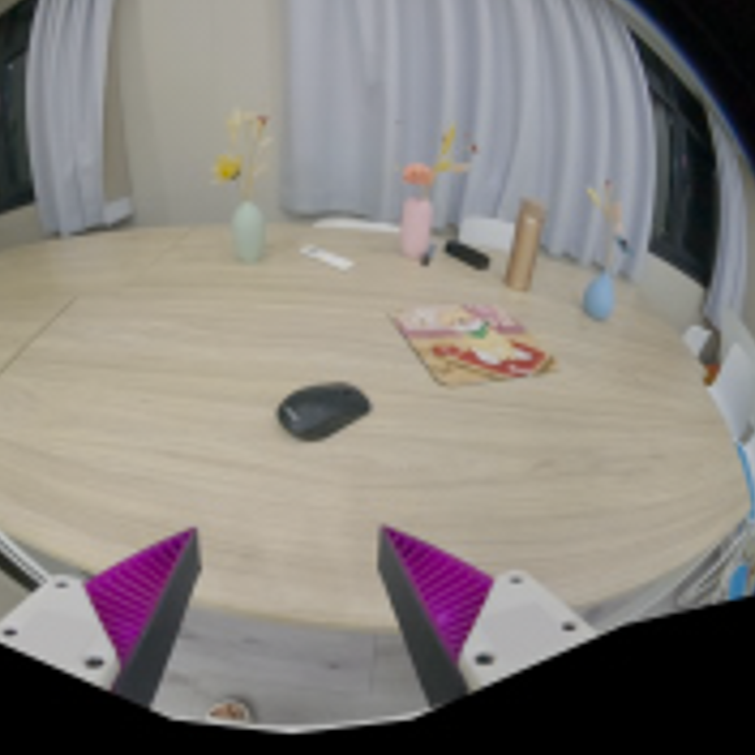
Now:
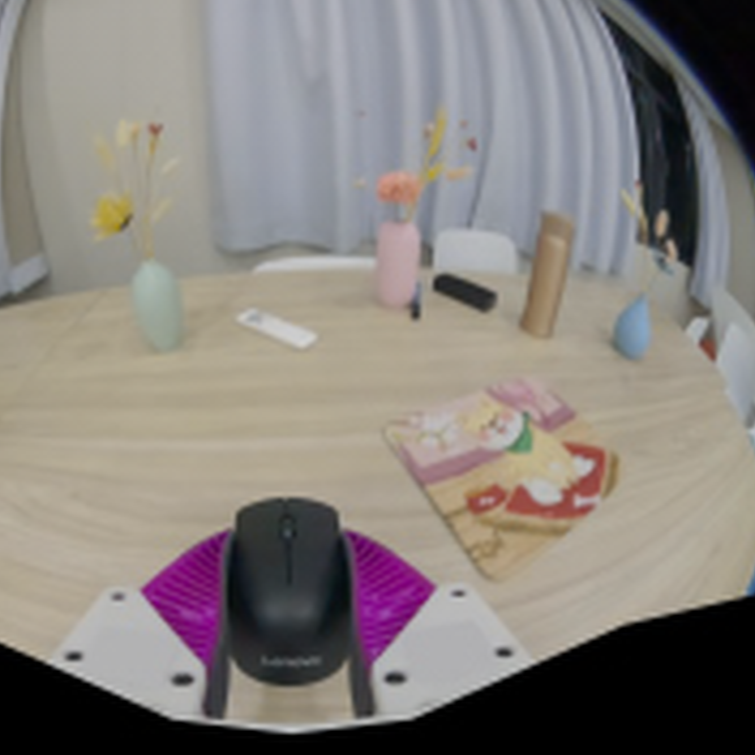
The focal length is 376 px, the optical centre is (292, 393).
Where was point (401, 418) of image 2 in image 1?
[400, 308]
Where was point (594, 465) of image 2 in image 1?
[530, 356]
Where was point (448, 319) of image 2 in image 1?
[450, 269]
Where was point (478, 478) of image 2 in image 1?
[442, 340]
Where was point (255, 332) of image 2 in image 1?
[312, 258]
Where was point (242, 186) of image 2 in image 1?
[308, 162]
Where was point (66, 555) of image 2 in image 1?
[182, 350]
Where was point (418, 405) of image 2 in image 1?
[413, 305]
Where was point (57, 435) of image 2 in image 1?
[173, 299]
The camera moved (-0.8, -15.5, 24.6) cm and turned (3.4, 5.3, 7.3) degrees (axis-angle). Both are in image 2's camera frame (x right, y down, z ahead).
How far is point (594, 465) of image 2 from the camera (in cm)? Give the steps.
In image 1: (530, 356)
Lens distortion: too large to triangulate
Depth by eye ≈ 31.4 cm
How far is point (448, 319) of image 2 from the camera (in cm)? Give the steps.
In image 1: (450, 269)
Lens distortion: too large to triangulate
Depth by eye ≈ 58.5 cm
